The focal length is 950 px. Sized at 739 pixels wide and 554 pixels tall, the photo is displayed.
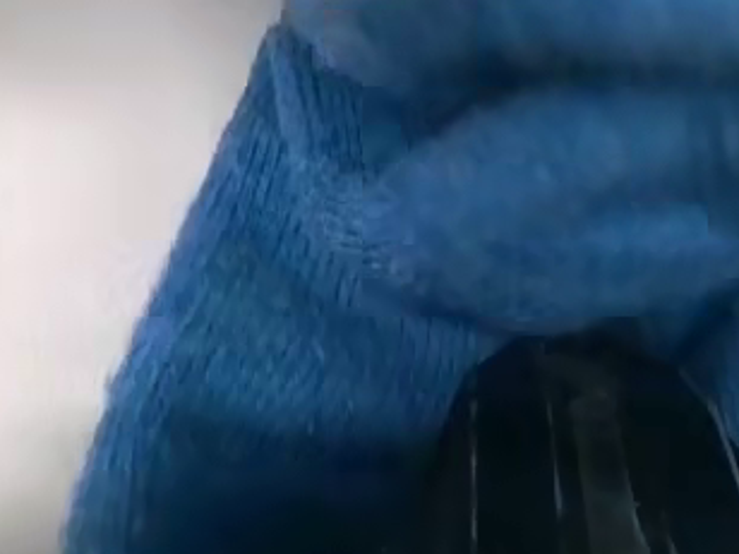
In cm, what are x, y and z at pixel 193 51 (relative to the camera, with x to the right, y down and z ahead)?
(-2.0, -2.6, 11.1)

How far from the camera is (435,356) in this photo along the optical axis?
0.283 ft

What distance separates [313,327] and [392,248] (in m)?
0.01

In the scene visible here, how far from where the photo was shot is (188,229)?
0.316 ft

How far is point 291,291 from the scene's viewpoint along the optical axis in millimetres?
88

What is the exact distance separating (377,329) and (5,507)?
0.04 metres

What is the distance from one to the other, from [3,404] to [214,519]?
0.02 meters

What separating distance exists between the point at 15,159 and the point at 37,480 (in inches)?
1.41

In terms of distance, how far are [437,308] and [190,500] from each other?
27mm

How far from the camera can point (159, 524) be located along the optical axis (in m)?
0.08

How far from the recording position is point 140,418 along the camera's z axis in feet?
0.28

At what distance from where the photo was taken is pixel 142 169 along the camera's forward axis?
10.2 centimetres

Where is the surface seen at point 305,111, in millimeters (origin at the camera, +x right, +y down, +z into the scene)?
(-6, -17, 97)

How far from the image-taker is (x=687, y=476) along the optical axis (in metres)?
0.06

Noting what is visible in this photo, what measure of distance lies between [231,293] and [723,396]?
0.04m

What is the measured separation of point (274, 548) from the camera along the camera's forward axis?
0.270 feet

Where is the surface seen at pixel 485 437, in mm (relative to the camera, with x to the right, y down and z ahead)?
(9, 12, 72)

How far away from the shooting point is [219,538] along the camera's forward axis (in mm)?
81
